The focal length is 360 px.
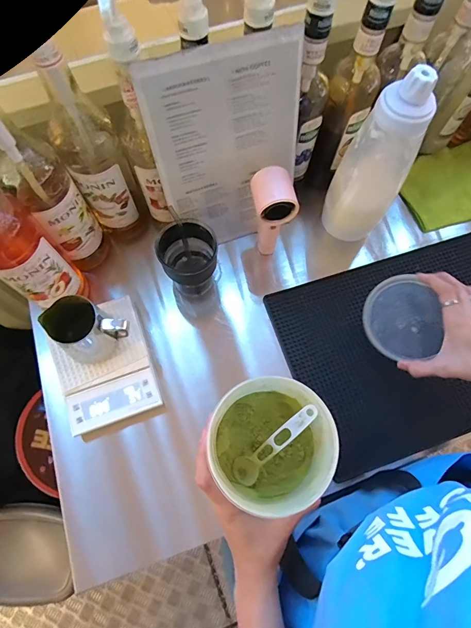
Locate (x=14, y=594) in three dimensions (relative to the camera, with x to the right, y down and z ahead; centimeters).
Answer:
(-52.3, 66.2, 85.0)

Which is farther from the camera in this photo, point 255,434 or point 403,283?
point 403,283

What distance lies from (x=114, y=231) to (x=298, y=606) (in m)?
0.582

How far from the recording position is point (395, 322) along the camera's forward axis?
52.9 centimetres

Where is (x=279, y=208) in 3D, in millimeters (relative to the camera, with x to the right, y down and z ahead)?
(61, -146, 500)

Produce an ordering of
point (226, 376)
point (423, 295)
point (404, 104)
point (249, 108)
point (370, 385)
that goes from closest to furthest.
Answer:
point (404, 104), point (249, 108), point (423, 295), point (370, 385), point (226, 376)

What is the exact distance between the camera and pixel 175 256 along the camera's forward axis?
1.809 ft

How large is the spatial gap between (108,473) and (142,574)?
326 mm

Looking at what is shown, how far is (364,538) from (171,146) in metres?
0.471

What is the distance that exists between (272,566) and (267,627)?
1.86 inches

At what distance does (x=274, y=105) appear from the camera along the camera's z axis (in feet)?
1.534

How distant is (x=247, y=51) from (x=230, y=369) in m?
0.951

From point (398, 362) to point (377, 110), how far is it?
327 millimetres

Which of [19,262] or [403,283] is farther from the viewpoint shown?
[403,283]

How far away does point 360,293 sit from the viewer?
61.4 centimetres

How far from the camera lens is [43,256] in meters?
0.459

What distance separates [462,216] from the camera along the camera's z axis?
654 mm

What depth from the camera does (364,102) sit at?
515 mm

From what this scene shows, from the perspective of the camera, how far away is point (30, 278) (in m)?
0.464

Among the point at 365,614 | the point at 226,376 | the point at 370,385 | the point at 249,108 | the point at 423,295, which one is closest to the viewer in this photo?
the point at 365,614

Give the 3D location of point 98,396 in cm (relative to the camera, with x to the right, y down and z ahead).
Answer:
(-19.7, 11.9, 51.8)

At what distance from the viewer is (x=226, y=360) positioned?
47.98 inches

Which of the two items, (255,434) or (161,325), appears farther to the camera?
(161,325)
